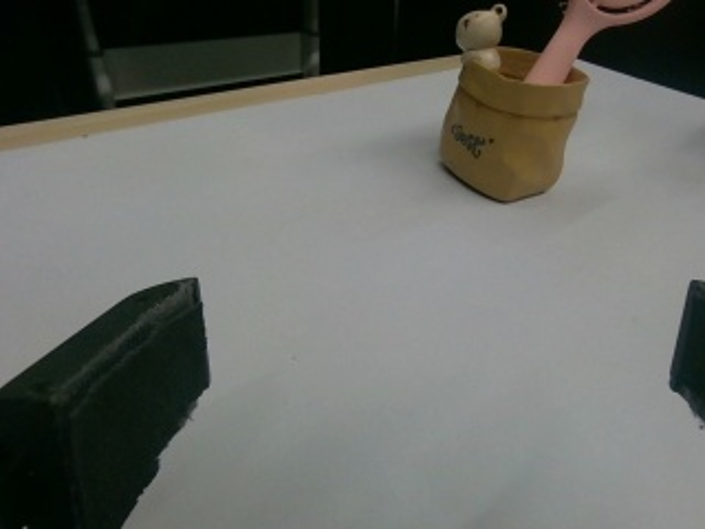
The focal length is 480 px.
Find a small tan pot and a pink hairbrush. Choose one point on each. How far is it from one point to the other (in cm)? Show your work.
Small tan pot: at (507, 122), depth ≈ 28.0 cm
Pink hairbrush: at (567, 40), depth ≈ 28.7 cm
Offset across the image ≈ 6.4 cm
Depth offset = 28.7 - 28.0 = 0.7 cm
Total distance = √(offset across the image² + depth offset²) = √(6.4² + 0.7²) = 6.4 cm
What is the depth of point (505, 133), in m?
0.284
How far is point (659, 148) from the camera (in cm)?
42.3
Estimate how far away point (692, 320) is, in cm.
7.8
